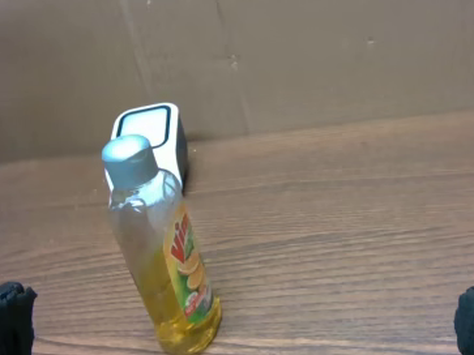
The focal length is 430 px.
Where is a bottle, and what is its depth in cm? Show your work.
Position in the image: (149, 217)
Edges: (125, 256), (192, 233)
Apparent size = sqrt((192 - 125)^2 + (256 - 233)^2) = 71 px
Actual size: about 4.6 cm
Distance from the camera = focal length * actual size / apparent size = 430 * 4.6 / 71 = 27.9 cm
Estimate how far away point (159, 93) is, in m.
0.657
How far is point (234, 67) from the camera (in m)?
0.614
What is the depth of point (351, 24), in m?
0.556
